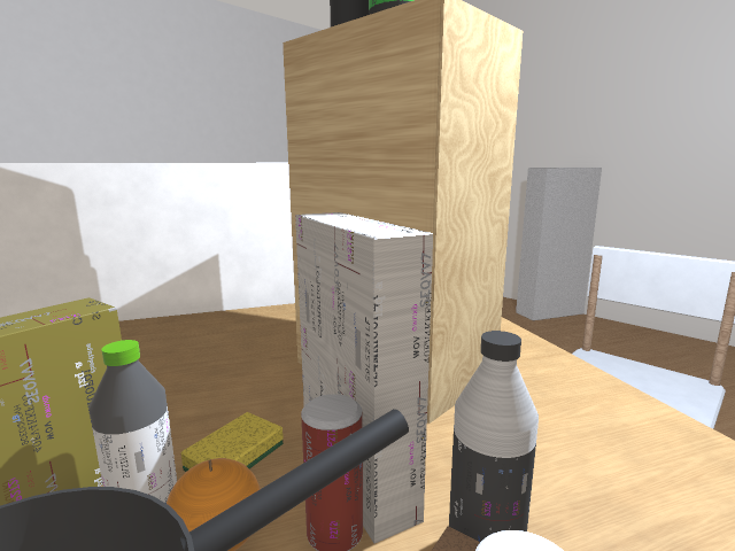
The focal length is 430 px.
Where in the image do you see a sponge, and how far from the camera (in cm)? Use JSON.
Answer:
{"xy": [237, 442], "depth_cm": 50.7}

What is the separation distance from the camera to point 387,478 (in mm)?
388

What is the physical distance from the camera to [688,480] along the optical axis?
478 mm

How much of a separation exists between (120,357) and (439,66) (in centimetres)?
43.8

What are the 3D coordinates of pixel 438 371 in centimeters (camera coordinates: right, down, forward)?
(9.4, 12.8, 57.9)

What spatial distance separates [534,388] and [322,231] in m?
0.452

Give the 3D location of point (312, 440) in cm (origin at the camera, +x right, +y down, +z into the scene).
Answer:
(-4.5, 13.7, 36.0)

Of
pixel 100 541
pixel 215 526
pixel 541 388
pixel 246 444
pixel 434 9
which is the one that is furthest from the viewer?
pixel 541 388

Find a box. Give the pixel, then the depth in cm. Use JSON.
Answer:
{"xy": [371, 344], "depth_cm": 35.5}

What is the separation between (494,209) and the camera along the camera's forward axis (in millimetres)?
619

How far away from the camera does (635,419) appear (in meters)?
0.593

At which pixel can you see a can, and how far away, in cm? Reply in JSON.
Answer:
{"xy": [346, 494], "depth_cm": 37.2}

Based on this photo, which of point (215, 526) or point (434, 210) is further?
point (434, 210)

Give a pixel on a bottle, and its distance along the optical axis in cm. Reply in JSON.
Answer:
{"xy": [132, 425], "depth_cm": 39.1}

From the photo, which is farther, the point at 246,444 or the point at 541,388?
the point at 541,388

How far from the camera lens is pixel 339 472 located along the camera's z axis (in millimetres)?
314

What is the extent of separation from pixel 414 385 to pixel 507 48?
462mm

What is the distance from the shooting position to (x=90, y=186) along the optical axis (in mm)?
904

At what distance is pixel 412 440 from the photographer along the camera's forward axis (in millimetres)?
393

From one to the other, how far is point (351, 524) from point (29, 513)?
0.242m

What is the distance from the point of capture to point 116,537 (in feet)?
1.041
